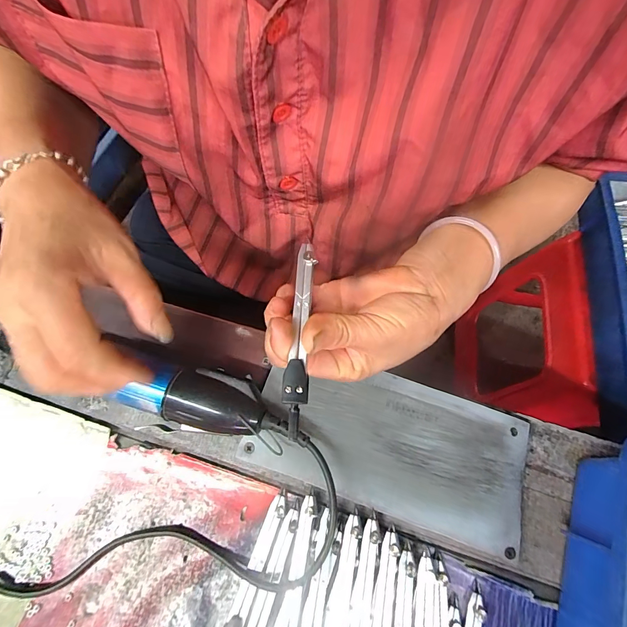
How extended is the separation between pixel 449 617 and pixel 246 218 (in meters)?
0.320

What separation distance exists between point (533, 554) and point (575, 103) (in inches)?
11.12

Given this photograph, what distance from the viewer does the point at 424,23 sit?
15.7 centimetres

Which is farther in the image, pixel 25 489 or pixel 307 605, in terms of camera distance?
pixel 25 489

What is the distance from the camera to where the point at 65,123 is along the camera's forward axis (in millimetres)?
270

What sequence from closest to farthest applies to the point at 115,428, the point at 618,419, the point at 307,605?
1. the point at 307,605
2. the point at 115,428
3. the point at 618,419

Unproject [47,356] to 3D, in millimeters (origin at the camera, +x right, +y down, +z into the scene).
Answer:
(-138, 22, 188)

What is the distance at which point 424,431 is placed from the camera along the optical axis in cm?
26.0

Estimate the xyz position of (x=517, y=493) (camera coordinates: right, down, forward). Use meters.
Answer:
(0.145, 0.127, 0.244)

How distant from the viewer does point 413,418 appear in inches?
10.35

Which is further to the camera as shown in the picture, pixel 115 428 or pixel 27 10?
pixel 115 428

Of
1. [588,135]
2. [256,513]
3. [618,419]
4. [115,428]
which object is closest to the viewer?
[588,135]

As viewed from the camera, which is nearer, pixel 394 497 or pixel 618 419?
pixel 394 497

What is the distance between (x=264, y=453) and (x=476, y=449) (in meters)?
0.155

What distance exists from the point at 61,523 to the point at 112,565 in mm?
48

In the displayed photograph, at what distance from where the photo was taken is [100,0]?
0.167 m

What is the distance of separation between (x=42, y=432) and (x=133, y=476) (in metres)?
0.080

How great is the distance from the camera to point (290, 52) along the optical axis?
0.571 feet

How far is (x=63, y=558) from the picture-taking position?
250 mm

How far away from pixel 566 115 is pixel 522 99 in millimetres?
25

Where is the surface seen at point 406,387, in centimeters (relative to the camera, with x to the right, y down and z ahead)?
(7.2, 5.7, 26.9)

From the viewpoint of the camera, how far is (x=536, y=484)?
25.0cm

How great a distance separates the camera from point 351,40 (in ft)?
0.561
